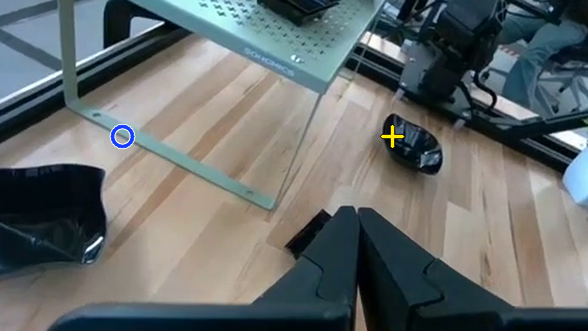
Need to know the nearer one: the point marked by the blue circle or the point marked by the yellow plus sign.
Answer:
the point marked by the blue circle
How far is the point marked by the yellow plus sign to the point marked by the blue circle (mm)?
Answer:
about 313 millimeters
